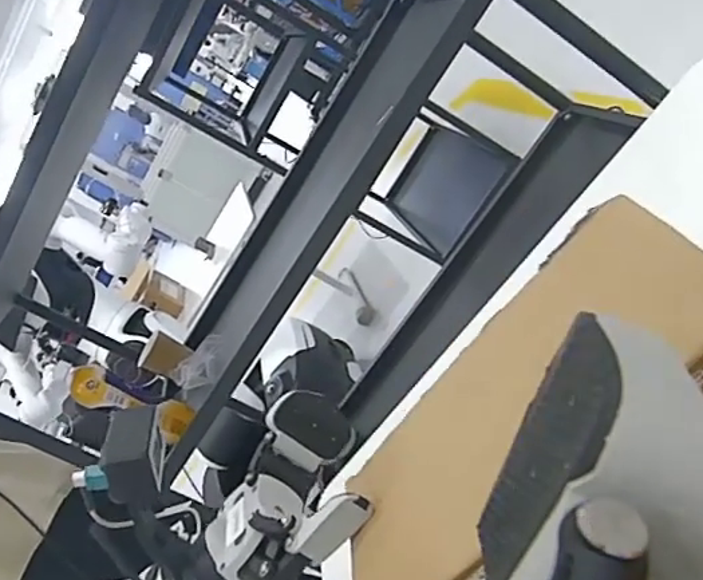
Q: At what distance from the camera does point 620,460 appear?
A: 3.2 in
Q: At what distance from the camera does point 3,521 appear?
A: 33.2 in
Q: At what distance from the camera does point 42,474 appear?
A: 36.1 in
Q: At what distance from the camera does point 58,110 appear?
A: 26.9 in
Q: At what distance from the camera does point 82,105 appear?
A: 29.4 in
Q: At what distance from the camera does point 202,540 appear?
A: 16.1 in
